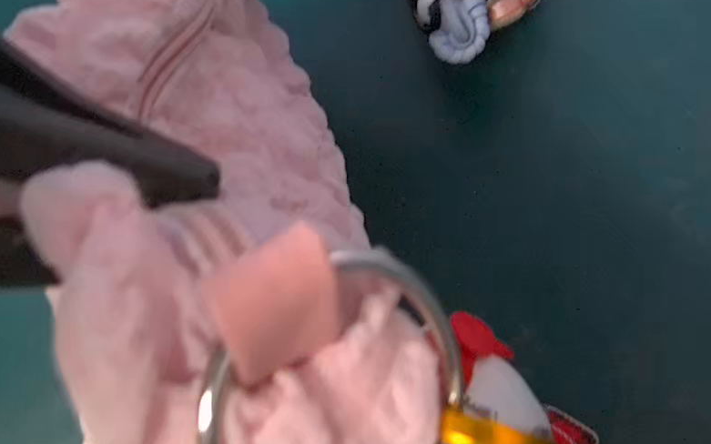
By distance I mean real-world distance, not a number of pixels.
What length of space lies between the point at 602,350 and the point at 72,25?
8.17 inches

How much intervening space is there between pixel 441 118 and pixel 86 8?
0.18 m

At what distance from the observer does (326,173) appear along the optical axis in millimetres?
202

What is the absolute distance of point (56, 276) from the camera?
0.11 metres

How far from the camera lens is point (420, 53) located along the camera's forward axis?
333mm

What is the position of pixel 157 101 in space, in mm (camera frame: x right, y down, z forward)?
(-55, -31, 167)

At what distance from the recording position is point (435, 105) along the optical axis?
12.31 inches

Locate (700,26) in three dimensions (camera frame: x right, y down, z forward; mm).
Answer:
(157, -83, 293)

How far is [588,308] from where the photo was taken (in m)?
0.24

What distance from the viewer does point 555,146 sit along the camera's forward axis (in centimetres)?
28.3

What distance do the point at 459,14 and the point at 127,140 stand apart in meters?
0.20

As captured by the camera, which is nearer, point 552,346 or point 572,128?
point 552,346

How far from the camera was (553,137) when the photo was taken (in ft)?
0.94

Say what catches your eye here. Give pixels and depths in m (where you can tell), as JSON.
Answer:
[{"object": "pale-pink puffy bag", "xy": [201, 23], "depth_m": 0.183}, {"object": "large metal ring", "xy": [210, 430]}]

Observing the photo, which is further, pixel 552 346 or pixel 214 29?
pixel 552 346

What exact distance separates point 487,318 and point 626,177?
82mm

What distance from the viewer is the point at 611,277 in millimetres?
248

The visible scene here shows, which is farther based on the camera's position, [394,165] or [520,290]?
[394,165]
